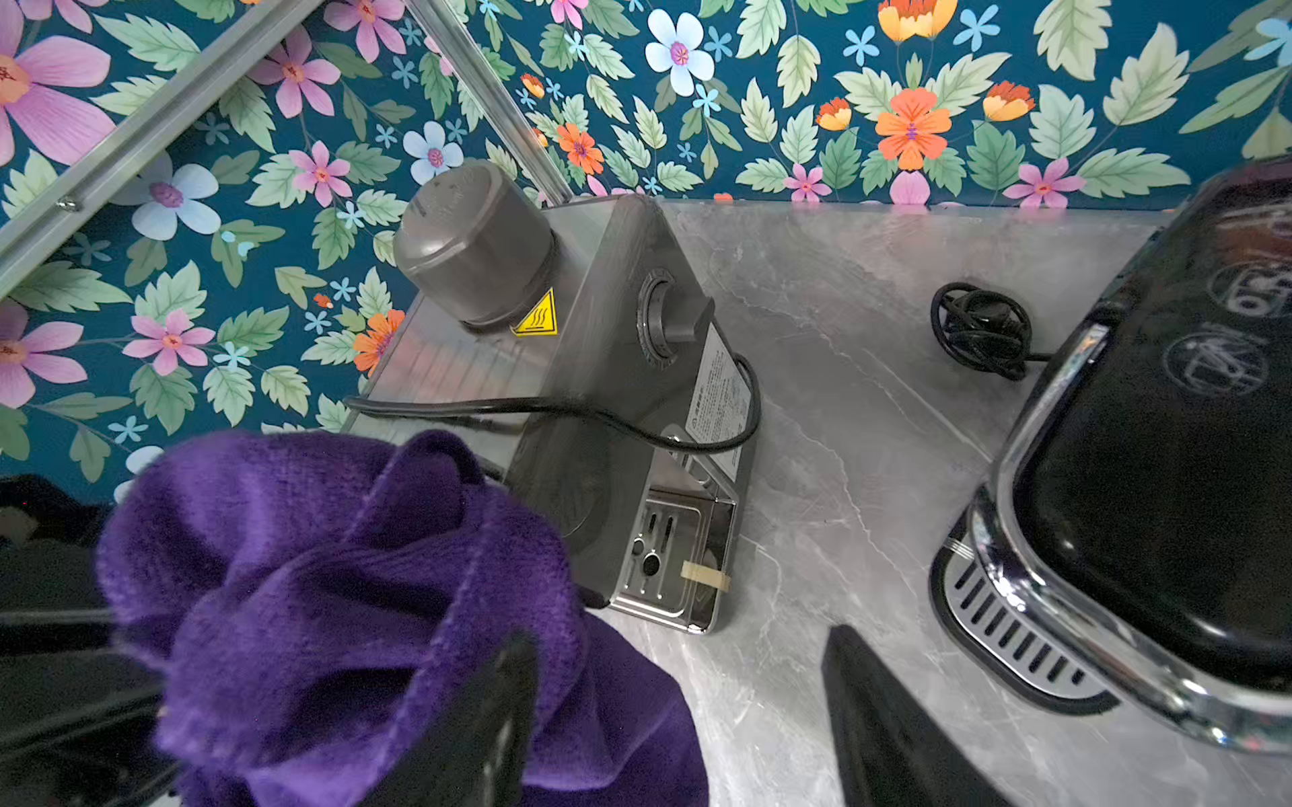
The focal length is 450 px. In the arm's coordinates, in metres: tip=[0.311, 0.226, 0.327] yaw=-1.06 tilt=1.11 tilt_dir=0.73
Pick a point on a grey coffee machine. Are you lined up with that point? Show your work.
Grey coffee machine: at (616, 348)
Going straight down, the gripper lands at: (840, 707)
Offset right in the picture ≈ -0.052 m
Offset up in the picture ≈ 0.134 m
Picture right, in the arm's axes = (cos(yaw), sin(yaw)) = (cos(-1.06), sin(-1.06)) = (0.489, -0.872)
Picture up, in the arm's axes = (-sin(yaw), cos(yaw)) = (0.872, 0.489)
Move = offset right × picture right + offset up × picture up = -0.052 × (0.489, -0.872) + 0.134 × (0.872, 0.489) = (0.091, 0.111) m
Target = tip + move = (0.311, 0.226) + (0.091, 0.111) = (0.402, 0.337) m
Length of the move = √(0.091² + 0.111²) = 0.144 m
Lined up (within 0.02 m)? 0.144 ≥ 0.02, so no
